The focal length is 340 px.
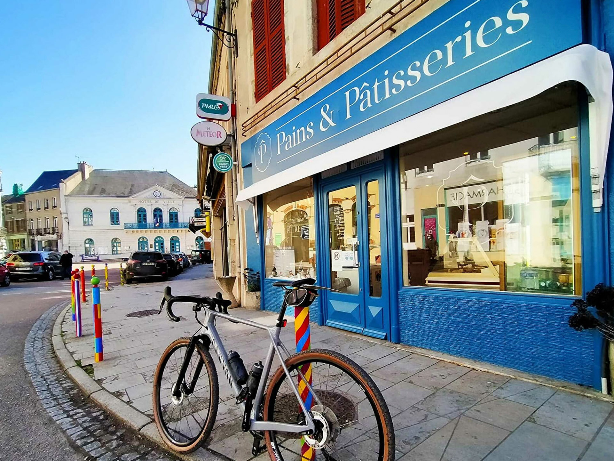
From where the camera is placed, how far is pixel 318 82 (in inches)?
225

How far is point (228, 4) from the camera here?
9156mm

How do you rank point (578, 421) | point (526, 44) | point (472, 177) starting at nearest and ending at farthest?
point (578, 421), point (526, 44), point (472, 177)

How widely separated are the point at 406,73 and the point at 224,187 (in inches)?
396

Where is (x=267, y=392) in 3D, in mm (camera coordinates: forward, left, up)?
(2154, 251, -1030)

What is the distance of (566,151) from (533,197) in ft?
1.71

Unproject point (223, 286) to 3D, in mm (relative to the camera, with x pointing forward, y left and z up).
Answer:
(8766, 2173, -1436)

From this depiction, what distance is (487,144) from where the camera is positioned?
397cm

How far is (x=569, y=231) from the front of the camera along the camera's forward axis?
327 cm

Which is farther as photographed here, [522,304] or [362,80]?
[362,80]

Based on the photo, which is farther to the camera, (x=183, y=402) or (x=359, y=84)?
(x=359, y=84)

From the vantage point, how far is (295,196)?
273 inches

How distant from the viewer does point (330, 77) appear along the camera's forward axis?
5.46m

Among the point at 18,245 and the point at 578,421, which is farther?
the point at 18,245

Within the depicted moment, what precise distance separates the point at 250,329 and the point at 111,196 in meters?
54.4

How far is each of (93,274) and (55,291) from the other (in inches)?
343

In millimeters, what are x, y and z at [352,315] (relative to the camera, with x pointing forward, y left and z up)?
(5277, -710, -1318)

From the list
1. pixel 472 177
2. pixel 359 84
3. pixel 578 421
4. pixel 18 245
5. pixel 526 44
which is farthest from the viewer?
pixel 18 245

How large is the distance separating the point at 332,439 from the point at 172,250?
5528 cm

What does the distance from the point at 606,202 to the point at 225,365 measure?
3.39m

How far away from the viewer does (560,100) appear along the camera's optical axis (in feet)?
10.7

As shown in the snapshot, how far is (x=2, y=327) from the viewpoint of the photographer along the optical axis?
23.9ft

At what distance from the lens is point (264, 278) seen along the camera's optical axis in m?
7.69
